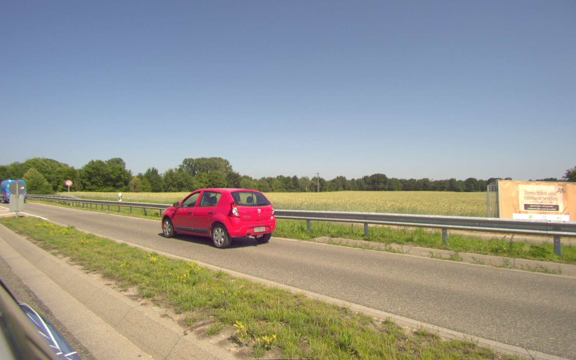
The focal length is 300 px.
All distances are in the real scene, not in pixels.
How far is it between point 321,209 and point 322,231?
8025 millimetres

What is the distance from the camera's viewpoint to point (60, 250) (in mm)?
7084

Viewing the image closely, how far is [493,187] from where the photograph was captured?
13425 mm

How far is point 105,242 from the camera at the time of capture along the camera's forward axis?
9336 mm

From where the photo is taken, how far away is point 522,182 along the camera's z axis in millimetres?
11843

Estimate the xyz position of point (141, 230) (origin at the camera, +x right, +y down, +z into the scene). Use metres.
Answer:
(-5.95, 2.12, 12.57)

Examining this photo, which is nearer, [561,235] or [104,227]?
[561,235]

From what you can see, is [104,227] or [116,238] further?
[104,227]

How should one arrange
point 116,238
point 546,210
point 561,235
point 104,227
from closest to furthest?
point 561,235
point 116,238
point 546,210
point 104,227

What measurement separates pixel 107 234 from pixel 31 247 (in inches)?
143

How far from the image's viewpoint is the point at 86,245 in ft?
25.6

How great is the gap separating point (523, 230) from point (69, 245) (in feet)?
34.3

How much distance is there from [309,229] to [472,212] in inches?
427

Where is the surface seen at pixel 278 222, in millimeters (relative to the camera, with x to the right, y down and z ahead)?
(-126, 994, 7089)

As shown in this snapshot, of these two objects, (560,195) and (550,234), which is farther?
(560,195)

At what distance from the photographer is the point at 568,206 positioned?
11.8 meters

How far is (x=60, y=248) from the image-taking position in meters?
7.12

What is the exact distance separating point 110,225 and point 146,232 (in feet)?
14.3

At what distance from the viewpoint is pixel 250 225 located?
673 centimetres

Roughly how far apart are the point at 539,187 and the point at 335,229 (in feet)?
27.3

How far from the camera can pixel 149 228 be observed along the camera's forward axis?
44.9ft

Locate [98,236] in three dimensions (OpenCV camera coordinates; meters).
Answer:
(-6.75, 2.03, 10.92)

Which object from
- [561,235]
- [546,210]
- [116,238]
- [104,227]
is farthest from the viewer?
[104,227]
